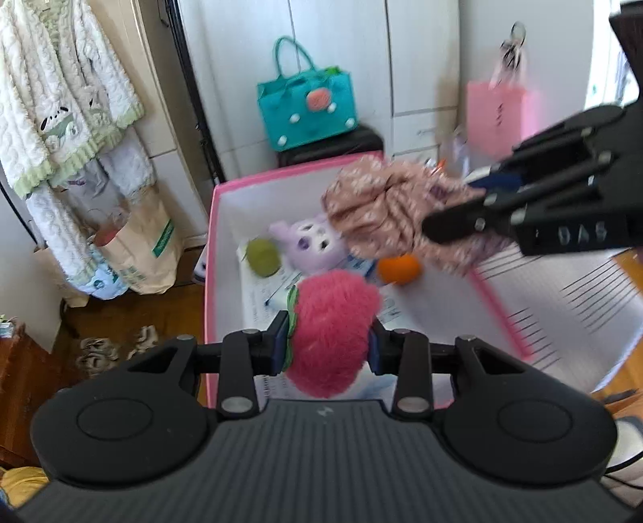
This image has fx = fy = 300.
What is the camera-relative position of the red fluffy toy, in cm, with the axes x right, y down, z forward?
[0.5, 2.6, 12.8]
